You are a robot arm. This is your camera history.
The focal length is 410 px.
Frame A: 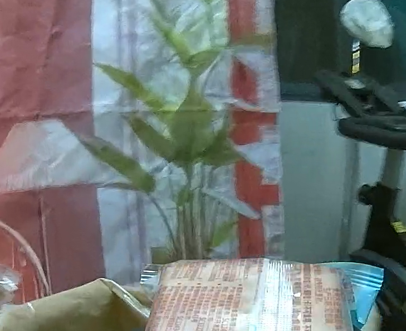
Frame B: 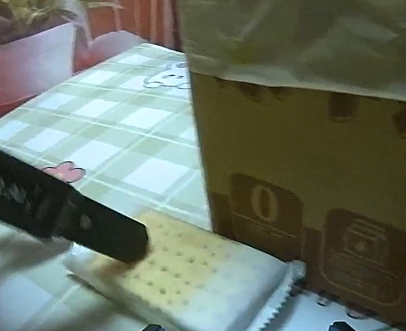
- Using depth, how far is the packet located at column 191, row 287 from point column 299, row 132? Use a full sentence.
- In the real scene, the packet located at column 191, row 287 and point column 299, row 132 are separated by 7.5 cm, point to point.
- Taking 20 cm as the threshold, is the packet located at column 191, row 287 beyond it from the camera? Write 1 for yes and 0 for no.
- 0
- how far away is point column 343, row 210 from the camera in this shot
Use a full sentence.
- The depth at point column 343, row 210 is 13.8 cm.
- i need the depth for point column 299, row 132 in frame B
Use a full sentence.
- The camera sees point column 299, row 132 in frame B at a depth of 13.4 cm.
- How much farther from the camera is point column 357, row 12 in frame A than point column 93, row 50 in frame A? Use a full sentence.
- The camera's distance to point column 357, row 12 in frame A is greater than its distance to point column 93, row 50 in frame A by 59.3 cm.
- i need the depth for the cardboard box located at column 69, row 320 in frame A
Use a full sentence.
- In camera coordinates, the cardboard box located at column 69, row 320 in frame A has a depth of 39.4 cm.
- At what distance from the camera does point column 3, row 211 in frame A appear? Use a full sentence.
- Measured from the camera, point column 3, row 211 in frame A is 67.5 cm away.
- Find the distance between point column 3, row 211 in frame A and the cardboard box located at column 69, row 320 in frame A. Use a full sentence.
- Point column 3, row 211 in frame A and the cardboard box located at column 69, row 320 in frame A are 36.4 cm apart.
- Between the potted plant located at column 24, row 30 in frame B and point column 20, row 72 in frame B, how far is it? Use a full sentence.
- Going straight from point column 20, row 72 in frame B to the potted plant located at column 24, row 30 in frame B covers 6.0 cm.
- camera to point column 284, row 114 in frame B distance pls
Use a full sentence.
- The distance from the camera to point column 284, row 114 in frame B is 13.5 cm.
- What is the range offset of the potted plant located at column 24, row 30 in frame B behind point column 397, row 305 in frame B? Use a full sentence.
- Compared with point column 397, row 305 in frame B, the potted plant located at column 24, row 30 in frame B is farther from the lens by 35.9 cm.
